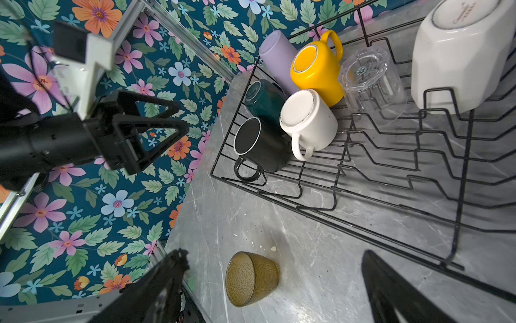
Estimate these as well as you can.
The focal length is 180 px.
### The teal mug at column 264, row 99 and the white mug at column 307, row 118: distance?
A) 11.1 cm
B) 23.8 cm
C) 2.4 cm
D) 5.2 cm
A

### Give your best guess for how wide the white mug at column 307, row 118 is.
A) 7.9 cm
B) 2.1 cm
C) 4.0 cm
A

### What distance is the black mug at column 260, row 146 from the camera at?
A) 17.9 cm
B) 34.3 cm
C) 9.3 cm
B

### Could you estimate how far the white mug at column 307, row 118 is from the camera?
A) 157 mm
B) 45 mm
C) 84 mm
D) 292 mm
D

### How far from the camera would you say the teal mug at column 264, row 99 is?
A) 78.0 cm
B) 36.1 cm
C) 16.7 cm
B

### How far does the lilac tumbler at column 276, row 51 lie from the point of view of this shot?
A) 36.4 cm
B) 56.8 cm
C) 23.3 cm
A

